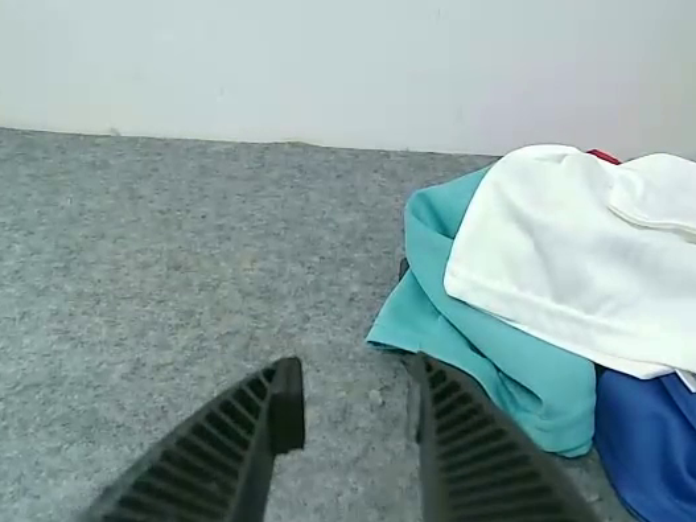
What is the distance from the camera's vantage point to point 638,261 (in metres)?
0.33

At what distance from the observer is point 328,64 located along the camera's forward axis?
55.2 centimetres

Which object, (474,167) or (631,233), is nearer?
(631,233)

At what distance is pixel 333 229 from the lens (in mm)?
486

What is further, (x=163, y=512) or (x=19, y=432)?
(x=19, y=432)

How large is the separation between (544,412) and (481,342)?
0.06 meters

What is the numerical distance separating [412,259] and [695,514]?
213mm

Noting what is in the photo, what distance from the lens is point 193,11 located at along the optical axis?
52.8 centimetres

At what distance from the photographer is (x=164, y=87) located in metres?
0.57

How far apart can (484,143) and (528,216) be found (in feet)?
0.77

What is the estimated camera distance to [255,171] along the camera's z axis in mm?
550

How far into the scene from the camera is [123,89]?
0.58m

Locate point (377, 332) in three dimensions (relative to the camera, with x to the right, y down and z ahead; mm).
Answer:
(19, 46, 380)

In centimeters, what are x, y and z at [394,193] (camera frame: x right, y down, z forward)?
(4.1, -5.9, 52.5)

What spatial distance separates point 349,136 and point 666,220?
12.78 inches

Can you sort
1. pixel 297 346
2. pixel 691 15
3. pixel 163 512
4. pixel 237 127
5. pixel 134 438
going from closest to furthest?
pixel 163 512
pixel 134 438
pixel 297 346
pixel 691 15
pixel 237 127

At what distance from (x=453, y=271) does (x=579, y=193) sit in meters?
0.09

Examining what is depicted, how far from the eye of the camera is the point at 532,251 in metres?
0.37

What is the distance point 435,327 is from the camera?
388 mm

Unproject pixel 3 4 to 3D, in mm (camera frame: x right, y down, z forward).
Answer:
(-307, -228, 533)

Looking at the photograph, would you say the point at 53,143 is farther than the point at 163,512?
Yes

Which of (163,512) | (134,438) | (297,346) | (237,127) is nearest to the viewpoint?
(163,512)

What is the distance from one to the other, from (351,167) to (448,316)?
0.22 metres
